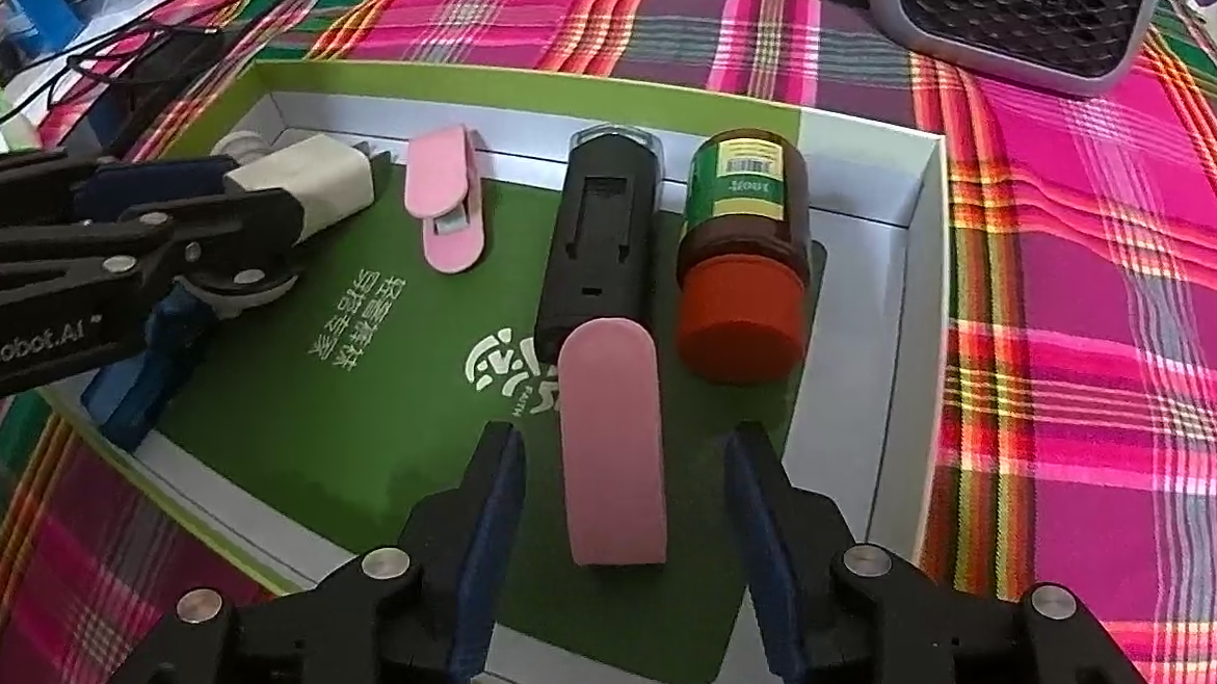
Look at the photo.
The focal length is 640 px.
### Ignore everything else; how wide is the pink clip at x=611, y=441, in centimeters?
That'd be about 1.9 cm.

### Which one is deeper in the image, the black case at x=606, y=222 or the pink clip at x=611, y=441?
The black case is farther.

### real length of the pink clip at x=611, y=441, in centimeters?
Roughly 4.7 cm.

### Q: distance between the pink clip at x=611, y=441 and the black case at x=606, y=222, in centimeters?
~5.9 cm

